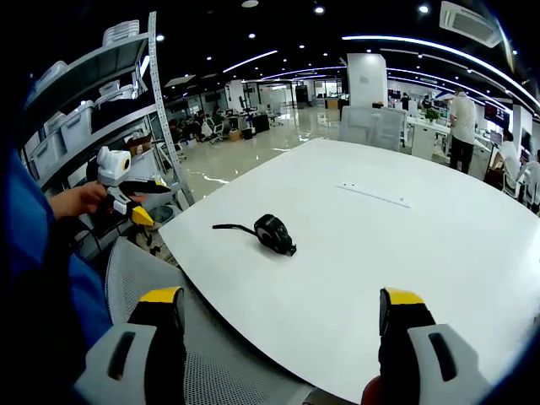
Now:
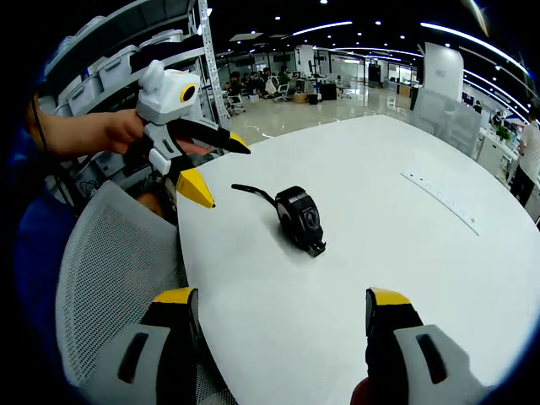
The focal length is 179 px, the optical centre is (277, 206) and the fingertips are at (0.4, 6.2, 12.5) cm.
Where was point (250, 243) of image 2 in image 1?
[244, 260]
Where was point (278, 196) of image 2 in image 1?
[257, 223]
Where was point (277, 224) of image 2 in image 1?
[257, 243]
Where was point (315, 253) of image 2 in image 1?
[291, 253]
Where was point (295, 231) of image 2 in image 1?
[274, 243]
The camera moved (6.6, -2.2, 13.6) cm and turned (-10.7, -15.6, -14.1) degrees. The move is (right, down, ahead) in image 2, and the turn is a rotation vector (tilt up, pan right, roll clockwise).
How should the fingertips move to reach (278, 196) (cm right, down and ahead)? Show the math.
Match in image 1: (257, 223)
Lens distortion: small
Without the rotation = (257, 223) rotated by (10.7, 15.6, 14.1) degrees = (306, 190)
Disparity in x = 306 - 278 = 28 px
Pixels from centre = 306 - 277 = 29 px
Depth = (focal length * move right - pixels from centre * move ahead) / disparity = (179 * 6.6 - 29 * 13.6) / 28 = (1181.4 - 394.4) / 28 = 787 / 28 = 28.1 cm
Right of the camera = (x - centre x) * depth / focal length = (278 - 277) * 28.1 / 179 = 0.2 cm
Down from the camera = (y - centre y) * depth / focal length = (196 - 206) * 28.1 / 179 = -1.6 cm
From the fingertips = (right, down, depth) - fingertips = (0.2, -1.6, 28.1) - (0.4, 6.2, 12.5) = (-0.2, -7.8, 15.6) cm
Between the fingers? no
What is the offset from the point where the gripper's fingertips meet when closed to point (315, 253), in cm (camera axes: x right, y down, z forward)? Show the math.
Match in image 1: (291, 253)
Lens distortion: small
Without the rotation = (291, 253) rotated by (10.7, 15.6, 14.1) degrees = (332, 228)
Disparity in y = 228 - 253 = -25 px
Pixels from centre = 228 - 206 = 22 px
Depth = (focal length * move down - pixels from centre * move ahead) / disparity = (179 * (-2.2) - 22 * 13.6) / (-25) = (-393.8 - 299.2) / (-25) = -693 / (-25) = 27.7 cm
Right of the camera: about 6.1 cm
Down from the camera: about 7.5 cm
From the fingertips = (right, down, depth) - fingertips = (6.1, 7.5, 27.7) - (0.4, 6.2, 12.5) = (5.7, 1.3, 15.2) cm
Between the fingers? no
